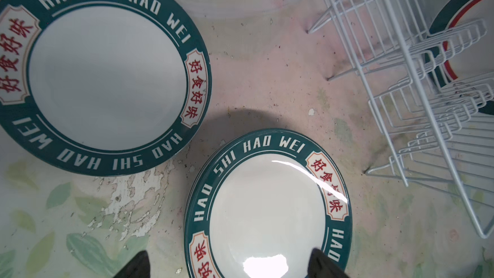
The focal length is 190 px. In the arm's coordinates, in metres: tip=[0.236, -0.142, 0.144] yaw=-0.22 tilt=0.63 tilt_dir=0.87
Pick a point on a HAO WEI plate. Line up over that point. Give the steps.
HAO WEI plate: at (268, 207)
Spot straight below the gripper: (194, 215)
Offset right in the picture ≈ 0.093 m
Offset up in the picture ≈ -0.005 m (measured in the arm's xy plane; from this camera angle, the point appears above the landing spot)
Picture right, in the arm's axes = (cos(yaw), sin(yaw)) = (cos(-0.22), sin(-0.22)) = (0.976, -0.218)
Picture up, in the arm's axes = (-sin(yaw), cos(yaw)) = (0.218, 0.976)
Move = offset right × picture right + offset up × picture up = 0.093 × (0.976, -0.218) + (-0.005) × (0.218, 0.976) = (0.090, -0.025) m
New position = tip + move = (0.236, -0.142) + (0.090, -0.025) = (0.326, -0.167) m
Distance to move = √(0.090² + (-0.025)²) = 0.093 m
Lined up before the move (within 0.02 m)? 0.093 ≥ 0.02, so no
